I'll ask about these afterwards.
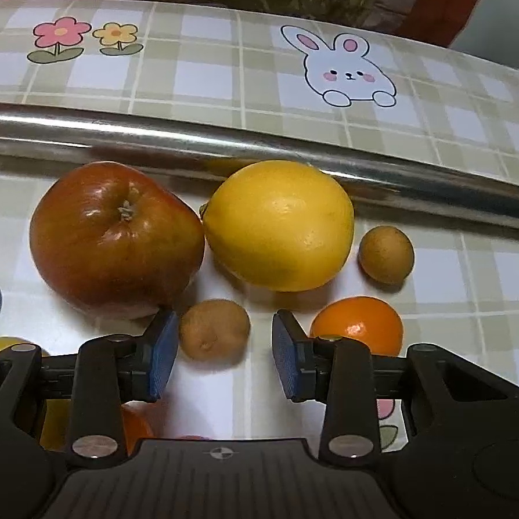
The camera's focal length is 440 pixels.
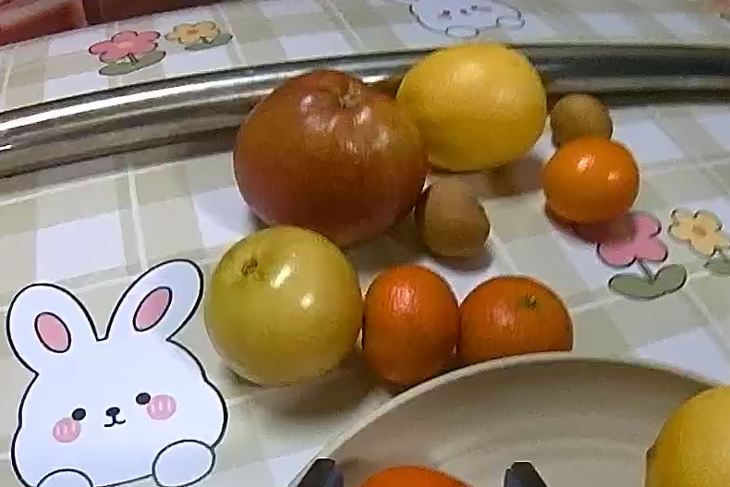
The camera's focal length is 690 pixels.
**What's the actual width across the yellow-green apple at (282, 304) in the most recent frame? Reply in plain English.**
Around 4.6 centimetres, I'd say.

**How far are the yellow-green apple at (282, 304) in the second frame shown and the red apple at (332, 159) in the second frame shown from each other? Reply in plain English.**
Close to 5.9 centimetres.

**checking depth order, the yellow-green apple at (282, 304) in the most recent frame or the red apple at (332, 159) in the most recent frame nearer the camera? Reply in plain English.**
That would be the yellow-green apple.

